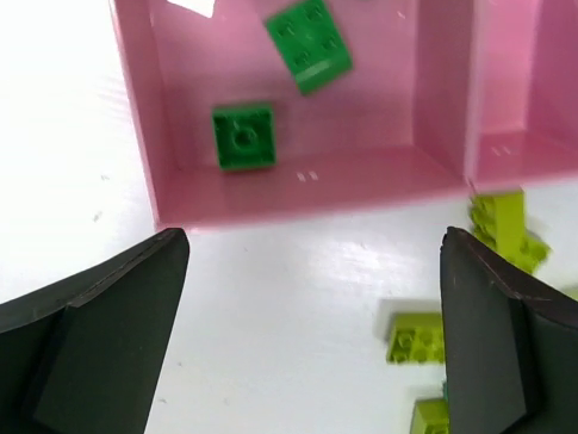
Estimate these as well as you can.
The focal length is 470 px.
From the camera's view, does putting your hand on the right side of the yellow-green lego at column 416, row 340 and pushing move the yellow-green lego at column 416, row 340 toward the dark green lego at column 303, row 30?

Yes

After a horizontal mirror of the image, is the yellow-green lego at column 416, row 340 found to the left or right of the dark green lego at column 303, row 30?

Left

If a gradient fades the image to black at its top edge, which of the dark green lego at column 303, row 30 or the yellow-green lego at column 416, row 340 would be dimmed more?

The dark green lego

